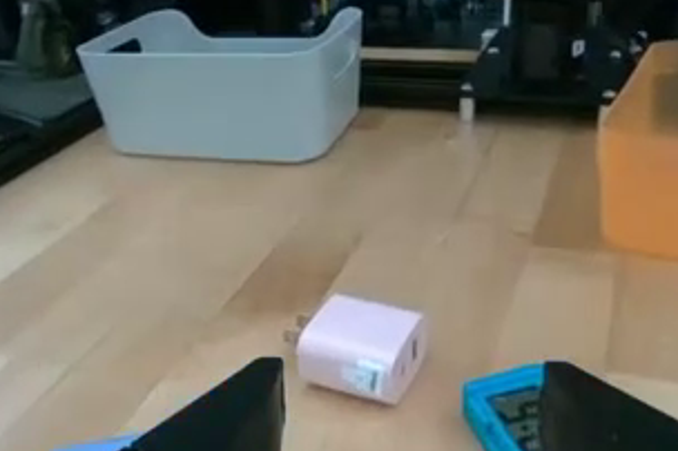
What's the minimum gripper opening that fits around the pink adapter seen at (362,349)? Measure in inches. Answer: 2 in
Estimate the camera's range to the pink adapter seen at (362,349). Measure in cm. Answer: 30 cm
